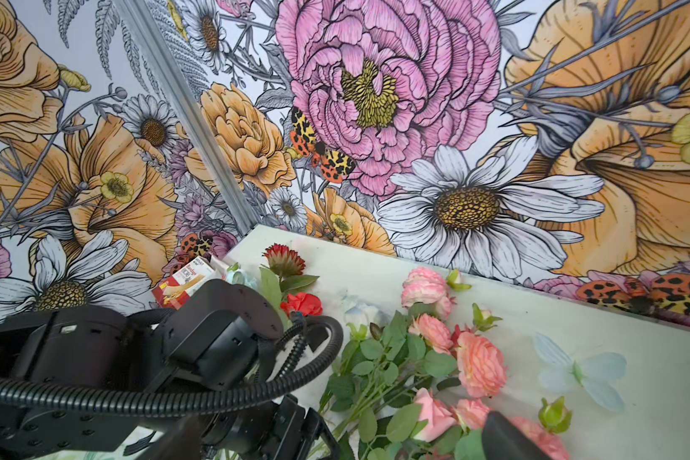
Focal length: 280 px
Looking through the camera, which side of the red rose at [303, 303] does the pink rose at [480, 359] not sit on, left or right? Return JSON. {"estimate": "left"}
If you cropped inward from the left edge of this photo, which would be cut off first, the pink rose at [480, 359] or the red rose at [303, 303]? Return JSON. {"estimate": "the red rose"}
